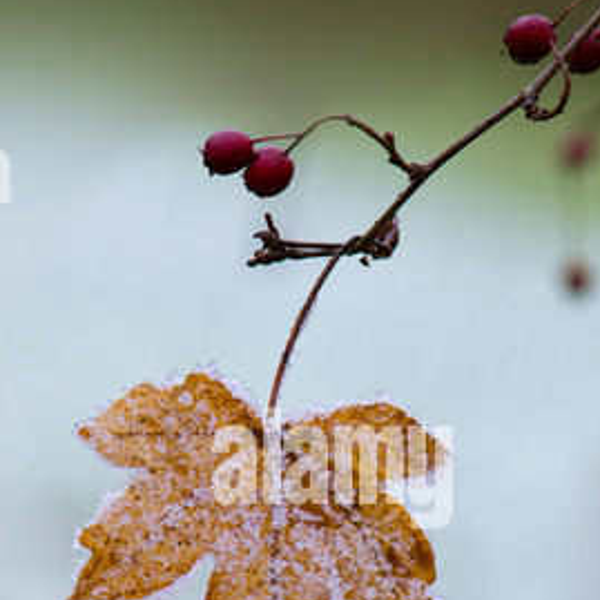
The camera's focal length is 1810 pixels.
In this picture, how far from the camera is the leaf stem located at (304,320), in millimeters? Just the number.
287
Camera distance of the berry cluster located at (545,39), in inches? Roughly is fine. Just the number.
13
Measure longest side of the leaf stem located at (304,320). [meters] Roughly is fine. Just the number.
0.03
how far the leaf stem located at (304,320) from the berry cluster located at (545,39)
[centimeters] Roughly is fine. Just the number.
8
